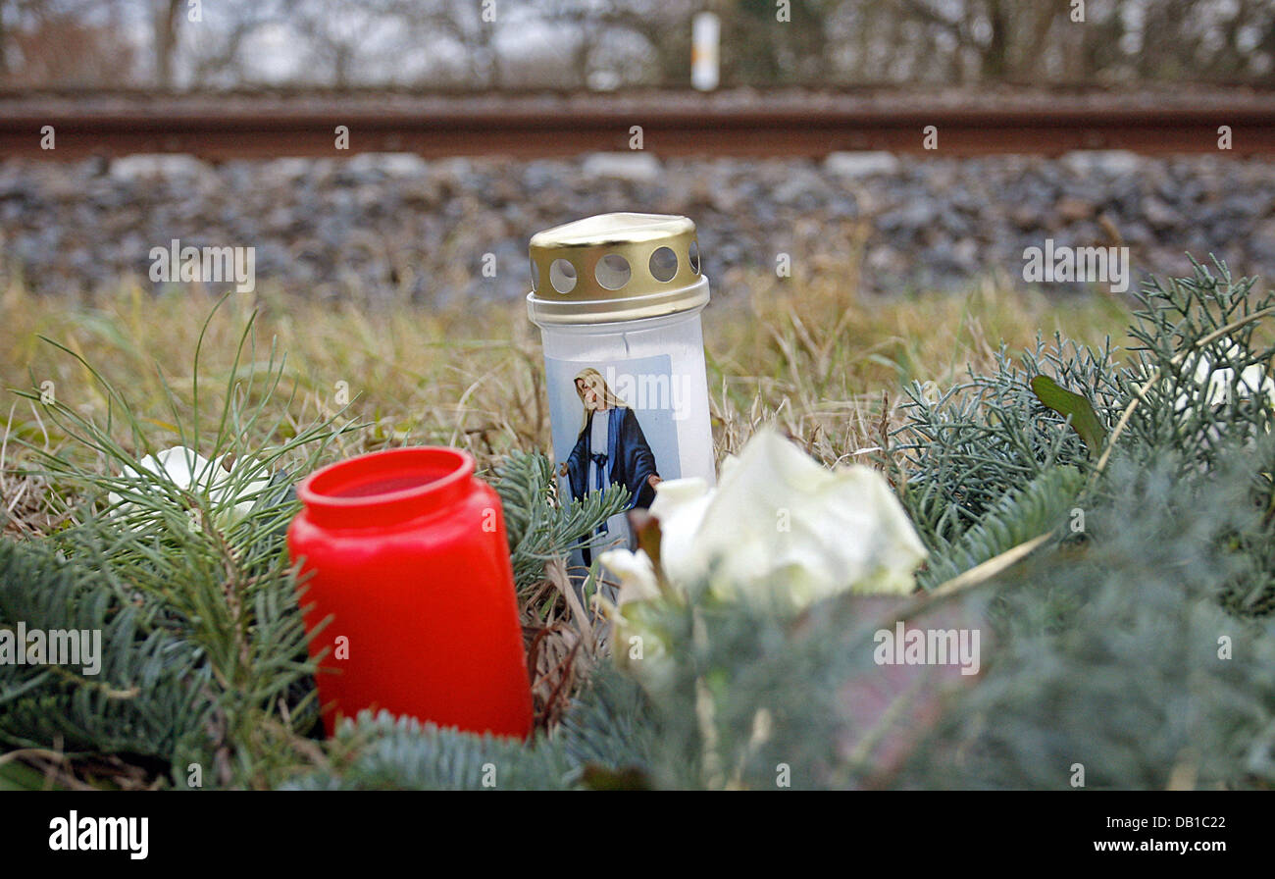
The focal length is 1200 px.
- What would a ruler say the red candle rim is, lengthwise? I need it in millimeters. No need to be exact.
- 59 millimeters
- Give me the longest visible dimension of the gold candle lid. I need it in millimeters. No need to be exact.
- 65 millimeters
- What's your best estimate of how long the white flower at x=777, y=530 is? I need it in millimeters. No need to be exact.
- 93 millimeters
